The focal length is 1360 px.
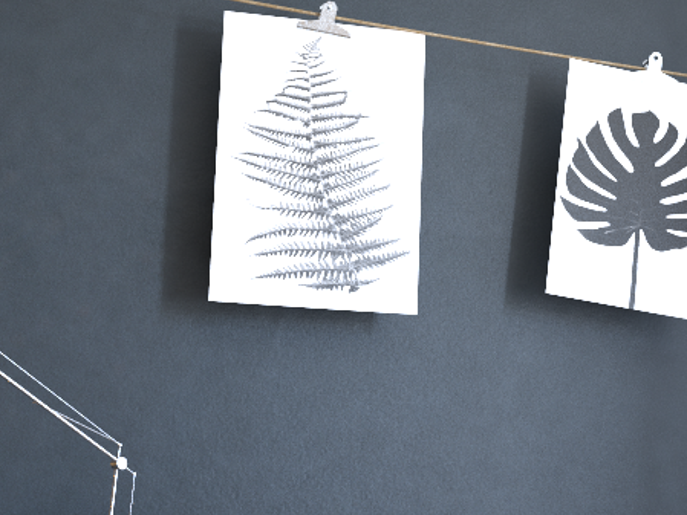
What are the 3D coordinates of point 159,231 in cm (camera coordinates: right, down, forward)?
(-41, -6, 300)

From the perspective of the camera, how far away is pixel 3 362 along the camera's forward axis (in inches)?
112

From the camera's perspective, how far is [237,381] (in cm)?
296

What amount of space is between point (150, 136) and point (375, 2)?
64cm

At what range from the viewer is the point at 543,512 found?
10.1 ft

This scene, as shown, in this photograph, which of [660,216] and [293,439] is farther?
[660,216]

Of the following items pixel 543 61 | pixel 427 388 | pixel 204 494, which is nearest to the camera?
pixel 204 494

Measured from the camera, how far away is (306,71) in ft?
10.1

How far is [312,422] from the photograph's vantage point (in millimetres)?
2983

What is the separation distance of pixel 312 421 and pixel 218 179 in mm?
568

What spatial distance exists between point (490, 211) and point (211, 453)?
0.88 meters

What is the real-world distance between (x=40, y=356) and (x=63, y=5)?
0.80 meters

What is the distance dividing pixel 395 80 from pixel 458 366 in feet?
2.18

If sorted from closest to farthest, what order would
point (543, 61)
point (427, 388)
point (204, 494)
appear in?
point (204, 494) → point (427, 388) → point (543, 61)

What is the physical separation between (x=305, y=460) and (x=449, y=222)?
66 centimetres

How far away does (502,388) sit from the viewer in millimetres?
3116

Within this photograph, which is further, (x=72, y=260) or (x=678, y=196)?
(x=678, y=196)

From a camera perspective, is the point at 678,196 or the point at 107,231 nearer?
the point at 107,231

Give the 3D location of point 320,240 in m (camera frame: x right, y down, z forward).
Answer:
(-0.05, -0.04, 2.99)

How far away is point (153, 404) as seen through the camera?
2901 mm

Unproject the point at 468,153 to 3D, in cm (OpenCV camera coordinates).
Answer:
(29, -24, 324)

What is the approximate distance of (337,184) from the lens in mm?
3029

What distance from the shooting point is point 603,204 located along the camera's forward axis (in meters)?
3.17
